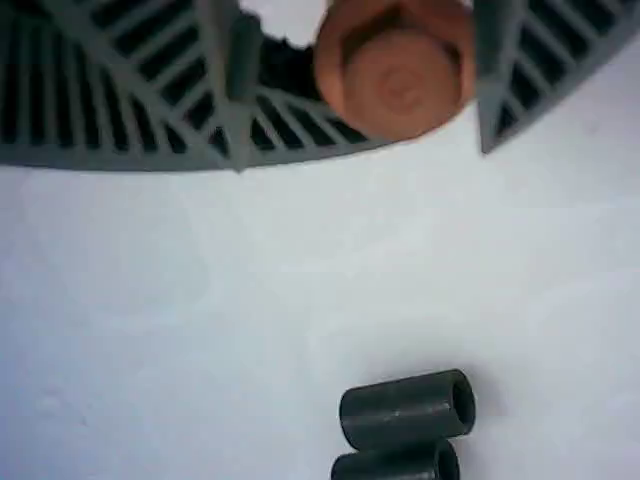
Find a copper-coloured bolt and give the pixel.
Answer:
(395, 70)

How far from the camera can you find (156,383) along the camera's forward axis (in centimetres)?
19.3

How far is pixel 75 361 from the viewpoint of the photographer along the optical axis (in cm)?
18.8

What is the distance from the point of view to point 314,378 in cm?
21.3

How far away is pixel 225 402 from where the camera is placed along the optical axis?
199 mm

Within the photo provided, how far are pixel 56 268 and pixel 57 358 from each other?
0.124ft

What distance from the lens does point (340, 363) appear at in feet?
0.72

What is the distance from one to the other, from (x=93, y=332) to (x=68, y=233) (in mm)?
46

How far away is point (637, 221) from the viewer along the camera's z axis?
301 mm

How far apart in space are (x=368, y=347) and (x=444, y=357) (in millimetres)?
44

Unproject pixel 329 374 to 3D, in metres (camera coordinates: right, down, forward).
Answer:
(0.010, 0.067, 0.216)

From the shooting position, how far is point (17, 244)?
195 millimetres

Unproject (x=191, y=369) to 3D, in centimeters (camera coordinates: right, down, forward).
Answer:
(-5.1, 5.9, 19.9)

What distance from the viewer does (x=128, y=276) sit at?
0.670 ft
